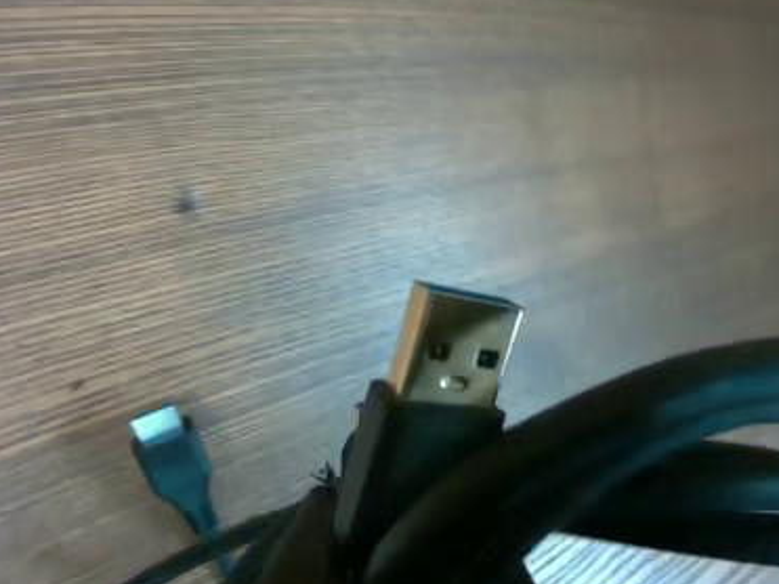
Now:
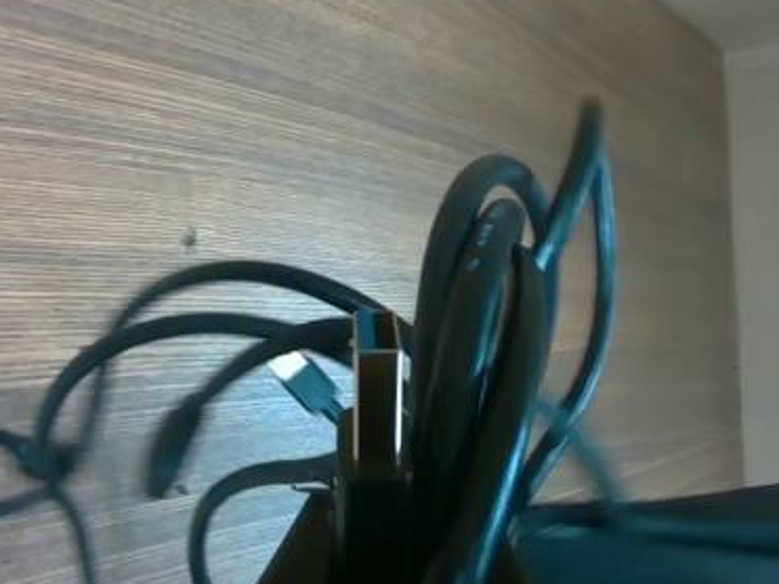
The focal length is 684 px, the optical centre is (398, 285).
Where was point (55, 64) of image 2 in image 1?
out of view
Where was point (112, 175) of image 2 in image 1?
[52, 144]
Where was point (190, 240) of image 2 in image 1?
[184, 205]
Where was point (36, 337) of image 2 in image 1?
[6, 388]
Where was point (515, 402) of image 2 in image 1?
on the gripper
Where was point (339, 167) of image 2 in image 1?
[365, 54]
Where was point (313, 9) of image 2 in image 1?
out of view
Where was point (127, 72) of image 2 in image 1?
out of view
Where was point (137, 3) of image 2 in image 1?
out of view
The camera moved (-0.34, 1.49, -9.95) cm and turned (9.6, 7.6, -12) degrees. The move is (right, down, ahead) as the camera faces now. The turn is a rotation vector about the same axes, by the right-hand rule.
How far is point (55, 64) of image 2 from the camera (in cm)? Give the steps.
Same point in image 1: out of view, so can't triangulate
Depth by eye ≈ 30.0 cm
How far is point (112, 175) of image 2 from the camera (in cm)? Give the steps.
Same point in image 1: (52, 144)
Lens distortion: small
With the camera's turn undone = (52, 144) rotated by (-9.6, -7.6, 12) degrees = (-30, 172)
Shift in x = -30 - 112 = -142 px
Pixels from centre = -30 - 398 = -428 px
Depth = (focal length · move right - pixels from centre · move ahead) / shift = (684 · (-0.34) - (-428) · (-9.95)) / (-142) = (-232.56 - 4258.6) / (-142) = -4491.16 / (-142) = 31.6 cm
